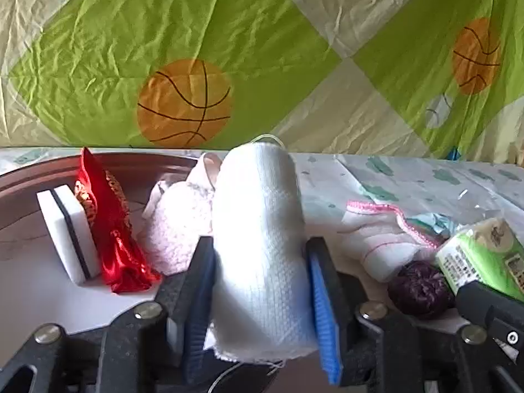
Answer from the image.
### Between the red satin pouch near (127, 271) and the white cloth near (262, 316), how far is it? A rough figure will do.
They're about 15 centimeters apart.

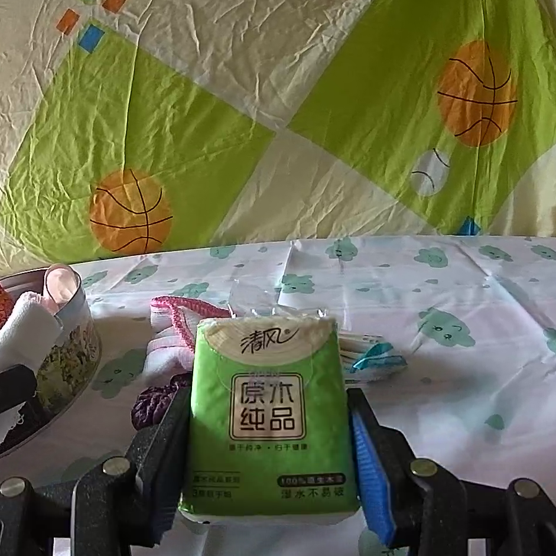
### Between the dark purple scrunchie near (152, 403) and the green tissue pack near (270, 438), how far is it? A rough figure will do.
They're about 12 centimeters apart.

